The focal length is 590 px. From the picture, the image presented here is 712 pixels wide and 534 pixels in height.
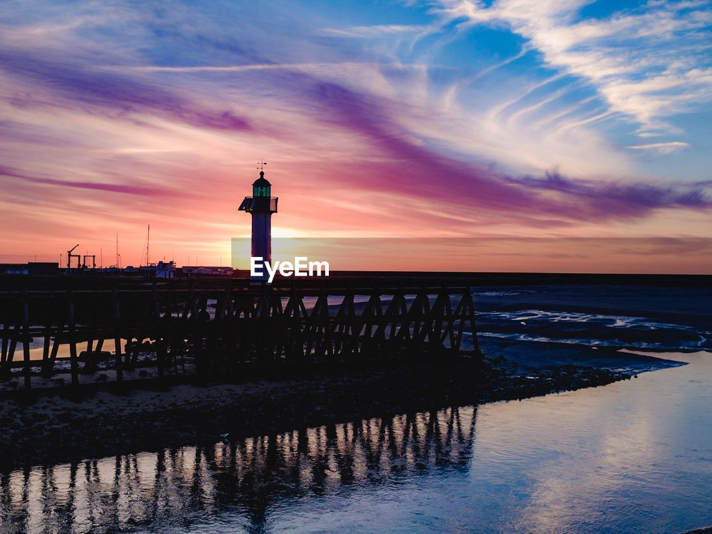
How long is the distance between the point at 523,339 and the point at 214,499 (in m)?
27.1

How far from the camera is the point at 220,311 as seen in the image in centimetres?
2159

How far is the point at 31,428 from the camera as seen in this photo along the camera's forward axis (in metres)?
13.7

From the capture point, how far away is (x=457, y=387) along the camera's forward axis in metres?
20.7

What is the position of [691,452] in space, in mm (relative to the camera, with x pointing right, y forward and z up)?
(8011, 14251, -4436)

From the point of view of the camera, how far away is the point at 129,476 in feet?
39.5

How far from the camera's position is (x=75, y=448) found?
13285 mm

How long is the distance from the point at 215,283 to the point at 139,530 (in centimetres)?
1536

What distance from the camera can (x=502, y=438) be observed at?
50.4 ft

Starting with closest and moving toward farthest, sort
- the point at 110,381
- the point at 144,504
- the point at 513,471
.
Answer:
1. the point at 144,504
2. the point at 513,471
3. the point at 110,381

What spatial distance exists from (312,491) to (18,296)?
10462mm

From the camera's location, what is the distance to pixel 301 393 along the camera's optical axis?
18.5 m

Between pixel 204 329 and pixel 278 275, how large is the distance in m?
15.5

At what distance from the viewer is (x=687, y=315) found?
4975cm

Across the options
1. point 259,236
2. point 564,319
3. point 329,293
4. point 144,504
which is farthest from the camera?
point 564,319

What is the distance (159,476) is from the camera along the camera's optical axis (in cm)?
1205

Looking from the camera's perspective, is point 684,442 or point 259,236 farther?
point 259,236

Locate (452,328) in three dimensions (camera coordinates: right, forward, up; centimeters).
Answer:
(419, 2589, -269)

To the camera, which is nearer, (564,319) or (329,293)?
(329,293)

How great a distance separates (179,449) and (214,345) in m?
6.00

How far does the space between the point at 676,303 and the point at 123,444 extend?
6567 centimetres

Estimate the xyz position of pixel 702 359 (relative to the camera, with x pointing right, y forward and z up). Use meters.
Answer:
(16.60, 28.57, -4.43)

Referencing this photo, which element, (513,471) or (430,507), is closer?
(430,507)
